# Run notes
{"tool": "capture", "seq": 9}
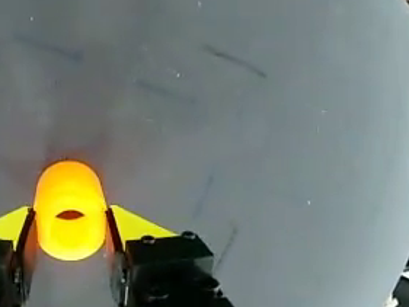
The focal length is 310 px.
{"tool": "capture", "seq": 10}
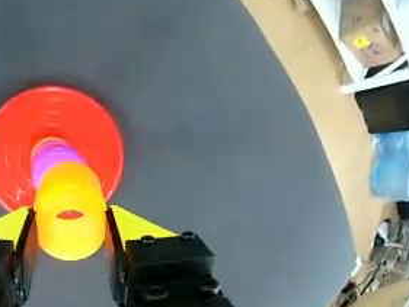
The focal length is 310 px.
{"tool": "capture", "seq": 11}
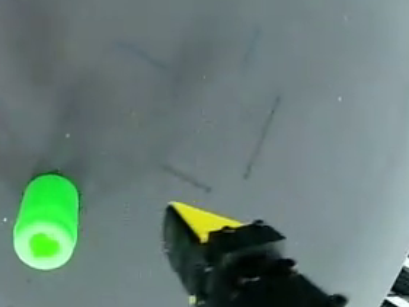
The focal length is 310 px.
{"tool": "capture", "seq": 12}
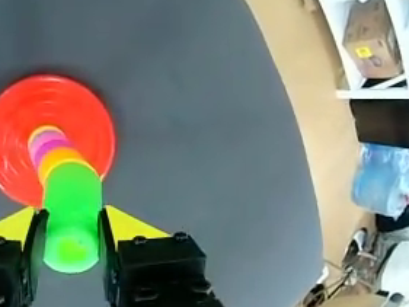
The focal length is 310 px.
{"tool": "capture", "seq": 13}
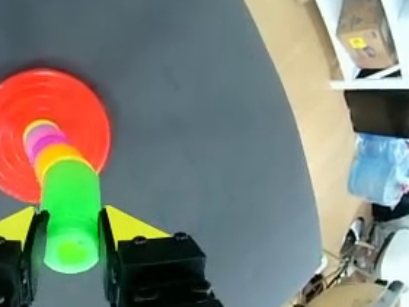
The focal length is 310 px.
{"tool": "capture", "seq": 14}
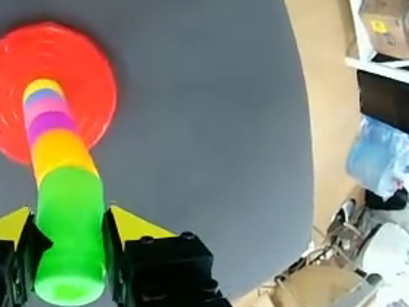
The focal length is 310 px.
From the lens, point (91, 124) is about 34.1 centimeters away.
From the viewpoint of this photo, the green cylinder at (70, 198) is 11.1 centimeters away.
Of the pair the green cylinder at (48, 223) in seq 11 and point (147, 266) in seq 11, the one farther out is point (147, 266) in seq 11.
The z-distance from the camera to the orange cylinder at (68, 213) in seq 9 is 9.8 centimeters.
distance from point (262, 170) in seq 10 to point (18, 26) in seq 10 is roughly 41.0 centimeters
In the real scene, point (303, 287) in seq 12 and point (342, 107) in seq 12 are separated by 132.4 centimeters, point to point.
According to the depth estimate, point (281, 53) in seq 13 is 147.1 centimeters from the camera.
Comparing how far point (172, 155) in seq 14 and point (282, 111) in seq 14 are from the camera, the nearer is point (172, 155) in seq 14.
